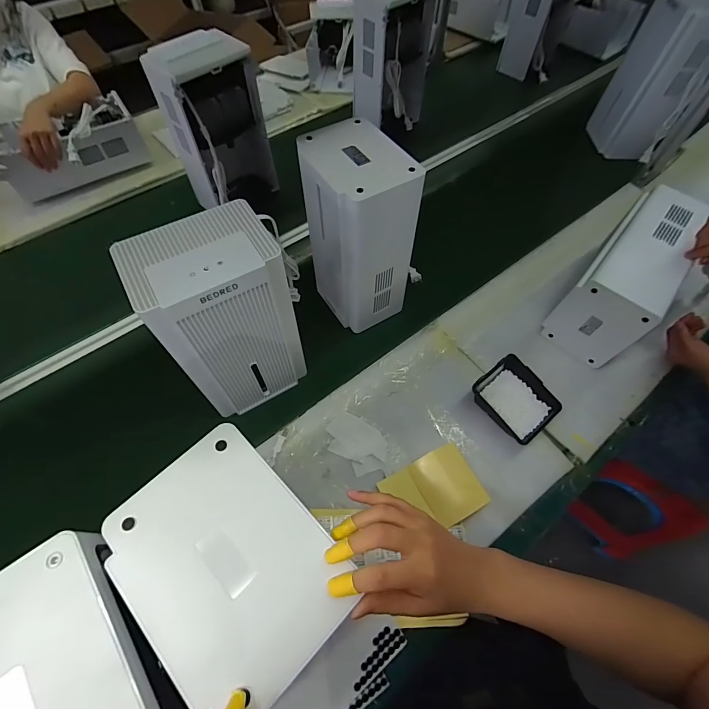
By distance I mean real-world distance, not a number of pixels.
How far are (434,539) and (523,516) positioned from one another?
418 mm

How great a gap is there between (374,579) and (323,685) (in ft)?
1.34

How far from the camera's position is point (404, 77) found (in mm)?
1099

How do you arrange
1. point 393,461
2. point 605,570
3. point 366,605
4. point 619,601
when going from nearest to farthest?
1. point 366,605
2. point 619,601
3. point 393,461
4. point 605,570

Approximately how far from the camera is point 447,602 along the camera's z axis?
0.30 m

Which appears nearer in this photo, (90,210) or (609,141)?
(90,210)

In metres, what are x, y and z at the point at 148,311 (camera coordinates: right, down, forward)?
(-0.243, -0.051, 0.436)

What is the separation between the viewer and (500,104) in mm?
1400

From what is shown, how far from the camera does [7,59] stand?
105.1cm

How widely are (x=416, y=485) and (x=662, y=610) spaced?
0.38 metres

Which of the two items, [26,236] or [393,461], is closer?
[393,461]

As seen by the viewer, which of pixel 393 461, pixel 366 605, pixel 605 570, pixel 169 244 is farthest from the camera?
pixel 605 570

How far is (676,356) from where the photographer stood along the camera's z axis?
758 mm

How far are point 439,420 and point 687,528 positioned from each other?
2.637 ft

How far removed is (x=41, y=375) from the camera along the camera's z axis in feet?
2.55

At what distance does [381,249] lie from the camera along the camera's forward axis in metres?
0.66

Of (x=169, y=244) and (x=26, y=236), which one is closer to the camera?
(x=169, y=244)

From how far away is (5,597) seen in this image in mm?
283

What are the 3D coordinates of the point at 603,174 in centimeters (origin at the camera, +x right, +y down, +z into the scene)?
(77.4, -56.2, 115.2)

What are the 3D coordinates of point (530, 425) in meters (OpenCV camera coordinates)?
(0.328, 0.133, 0.690)

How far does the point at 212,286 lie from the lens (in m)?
0.46

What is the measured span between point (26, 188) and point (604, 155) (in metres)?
1.66

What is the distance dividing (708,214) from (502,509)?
0.67m
